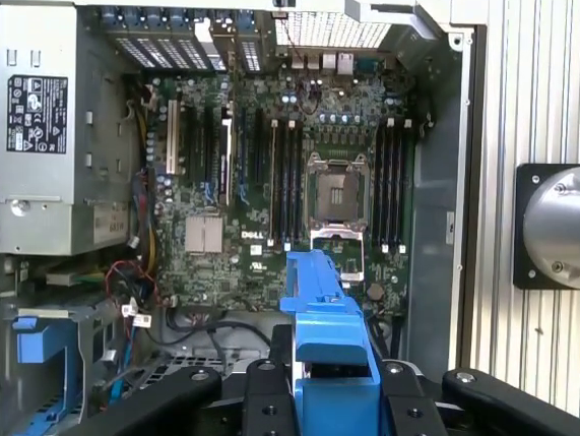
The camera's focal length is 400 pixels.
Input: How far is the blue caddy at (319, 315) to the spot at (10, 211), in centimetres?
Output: 33.3 cm
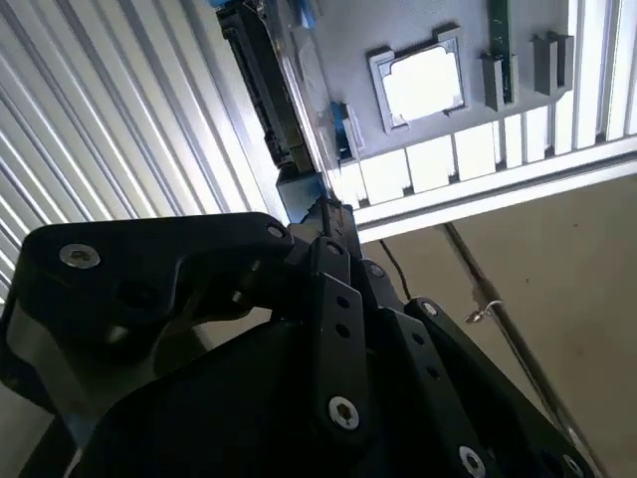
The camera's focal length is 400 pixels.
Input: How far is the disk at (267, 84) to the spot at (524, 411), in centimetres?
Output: 13.0 cm
